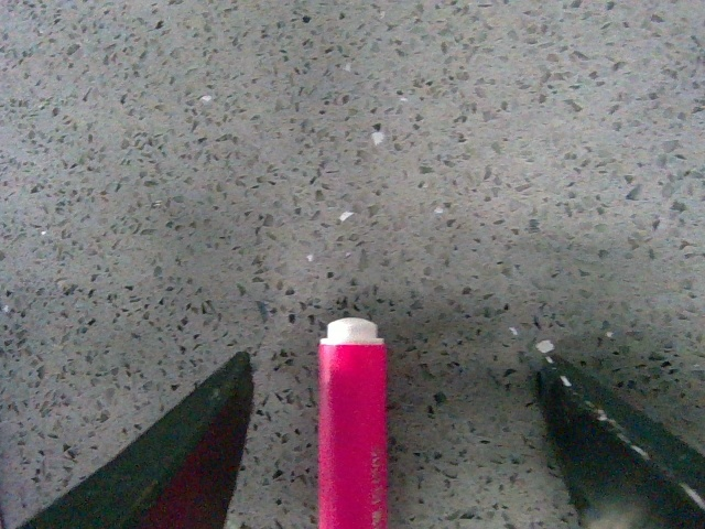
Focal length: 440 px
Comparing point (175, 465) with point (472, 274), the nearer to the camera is point (175, 465).
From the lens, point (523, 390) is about 102 mm away.
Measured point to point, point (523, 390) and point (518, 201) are 46 mm apart.
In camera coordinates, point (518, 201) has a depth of 109 mm.
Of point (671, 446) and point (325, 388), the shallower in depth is point (671, 446).
